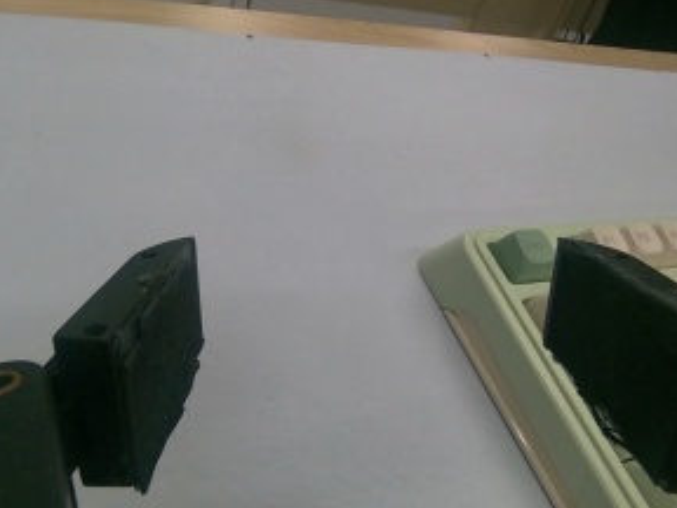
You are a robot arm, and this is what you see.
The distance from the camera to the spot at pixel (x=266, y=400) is sixteen centimetres.
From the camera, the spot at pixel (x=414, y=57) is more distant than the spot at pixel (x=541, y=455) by twenty-three centimetres.
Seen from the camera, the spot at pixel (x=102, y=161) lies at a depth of twenty-two centimetres.
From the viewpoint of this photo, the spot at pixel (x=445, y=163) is twenty-nine centimetres away.
